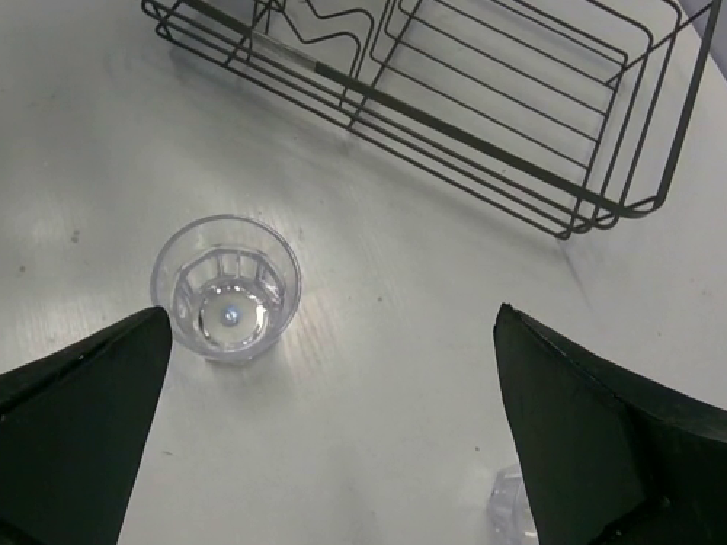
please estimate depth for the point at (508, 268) around 45.7 centimetres
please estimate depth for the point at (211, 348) around 39.5 centimetres
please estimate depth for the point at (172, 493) around 36.4 centimetres
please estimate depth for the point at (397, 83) around 48.6 centimetres
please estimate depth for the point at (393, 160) around 46.5 centimetres
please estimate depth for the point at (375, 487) around 38.9 centimetres
